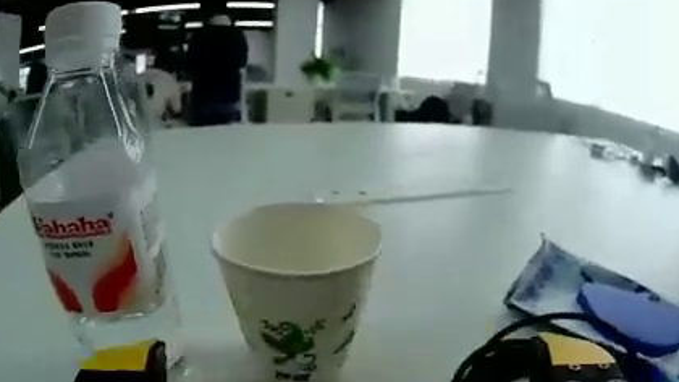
Before the grasp: does the white paper cup at (298, 261) fit within a 1.4 inches grip aperture?
Answer: No
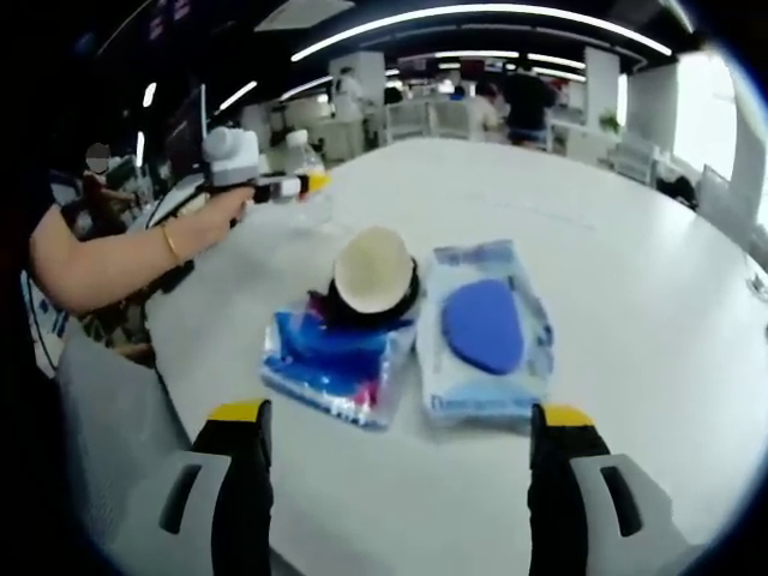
Before the grasp: does the paper cup at (375, 267) fit within a 2 inches grip aperture?
Answer: No
